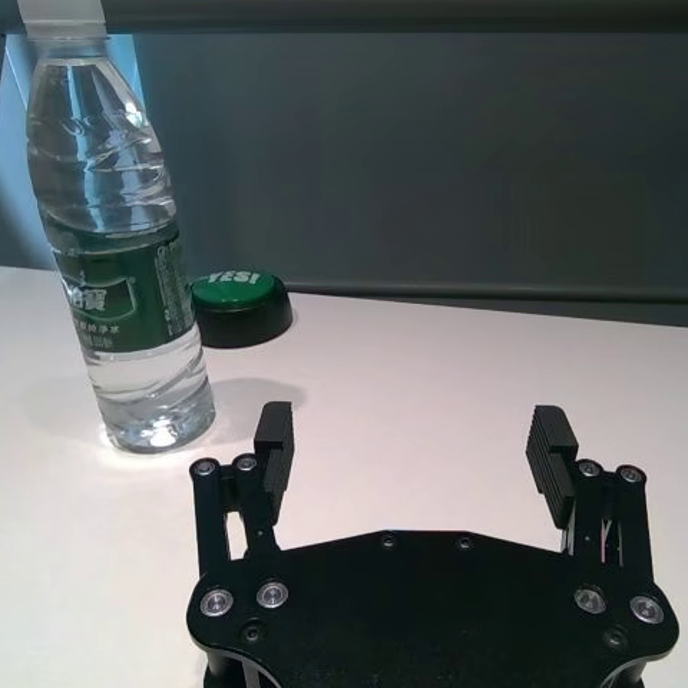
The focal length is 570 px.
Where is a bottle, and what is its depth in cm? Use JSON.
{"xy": [95, 161], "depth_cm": 23.9}
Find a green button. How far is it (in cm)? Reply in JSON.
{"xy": [232, 287], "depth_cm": 42.2}
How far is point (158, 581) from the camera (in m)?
0.245
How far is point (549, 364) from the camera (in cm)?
39.7
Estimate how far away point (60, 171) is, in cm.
24.1
